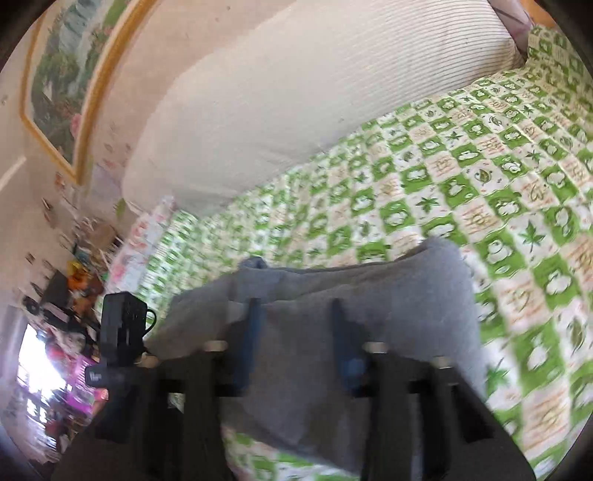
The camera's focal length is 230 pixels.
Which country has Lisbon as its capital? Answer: Portugal
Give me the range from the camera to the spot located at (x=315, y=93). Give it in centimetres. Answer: Roughly 41.8cm from the viewpoint.
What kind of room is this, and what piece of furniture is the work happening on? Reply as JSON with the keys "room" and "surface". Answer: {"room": "bedroom", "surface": "bed"}
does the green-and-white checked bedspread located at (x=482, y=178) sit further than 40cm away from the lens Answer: No.
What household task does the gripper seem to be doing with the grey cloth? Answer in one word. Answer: Folding
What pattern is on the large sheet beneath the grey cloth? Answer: Green and white checks with small pictures
